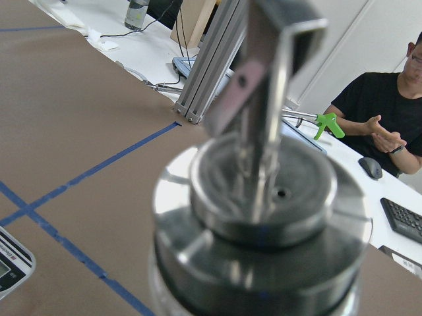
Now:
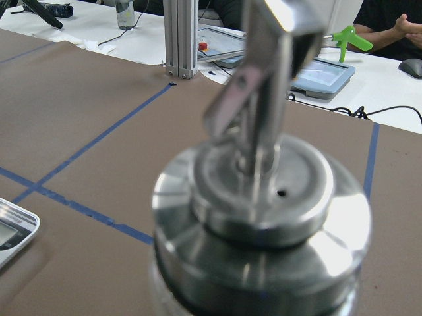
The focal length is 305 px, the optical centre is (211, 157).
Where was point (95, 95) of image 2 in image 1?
[100, 111]
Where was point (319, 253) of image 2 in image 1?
moved
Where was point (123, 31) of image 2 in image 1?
[129, 31]
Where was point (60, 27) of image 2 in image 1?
[64, 0]
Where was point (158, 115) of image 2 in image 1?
[161, 156]
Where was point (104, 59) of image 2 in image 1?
[114, 69]
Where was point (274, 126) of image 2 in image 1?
moved
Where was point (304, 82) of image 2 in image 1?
hidden
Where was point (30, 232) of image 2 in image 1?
[24, 274]
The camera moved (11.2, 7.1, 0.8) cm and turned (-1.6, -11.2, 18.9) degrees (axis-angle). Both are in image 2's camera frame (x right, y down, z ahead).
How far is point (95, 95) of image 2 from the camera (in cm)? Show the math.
Same point in image 1: (100, 111)
Lens distortion: small
Without the rotation = (100, 111) rotated by (1.6, 11.2, -18.9) degrees = (153, 132)
Parallax in x = 153 − 95 = 58 px
Pixels from centre = 153 − 211 = -58 px
Depth = (focal length × move right − pixels from centre × move ahead) ÷ parallax = (305 × 11.2 − (-58) × 0.8) ÷ 58 = (3416 − (-46.4)) ÷ 58 = 3462.4 ÷ 58 = 59.7 cm
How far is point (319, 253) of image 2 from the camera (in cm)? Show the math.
Same point in image 1: it moved, so can't triangulate
Depth by eye ≈ 11.4 cm
